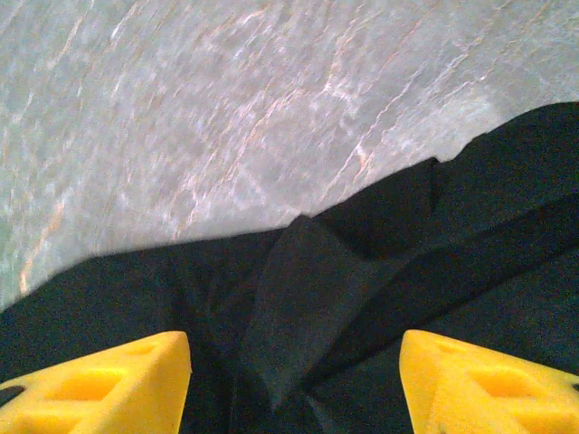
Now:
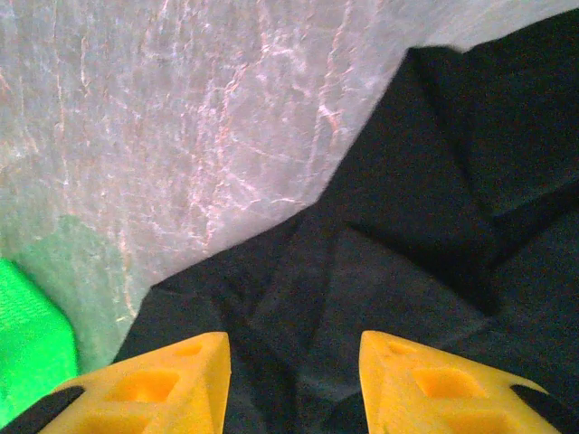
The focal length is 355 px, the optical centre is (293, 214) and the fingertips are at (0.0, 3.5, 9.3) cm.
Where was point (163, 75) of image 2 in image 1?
[214, 68]
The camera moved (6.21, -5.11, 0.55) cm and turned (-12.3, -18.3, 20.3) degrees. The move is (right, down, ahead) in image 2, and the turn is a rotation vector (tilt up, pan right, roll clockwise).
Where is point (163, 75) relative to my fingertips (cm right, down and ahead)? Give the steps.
Same point in image 1: (214, 68)
Lens distortion: small
With the camera's turn undone = (214, 68) rotated by (12.3, 18.3, -20.3) degrees = (262, 0)
Disparity in x = 262 - 163 = 99 px
Pixels from centre = 262 - 293 = -31 px
Depth = (focal length × move right - pixels from centre × move ahead) / disparity = (355 × 6.21 - (-31) × 0.55) / 99 = (2204.55 - (-17.05)) / 99 = 2221.6 / 99 = 22.4 cm
Right of the camera = (x - centre x) × depth / focal length = (163 - 293) × 22.4 / 355 = -8.2 cm
Down from the camera = (y - centre y) × depth / focal length = (75 - 214) × 22.4 / 355 = -8.8 cm
Offset = (right, down, depth) - fingertips = (-8.2, -8.8, 22.4) - (0.0, 3.5, 9.3) = (-8.2, -12.3, 13.1) cm
Would the fingertips close on that exact spot? no
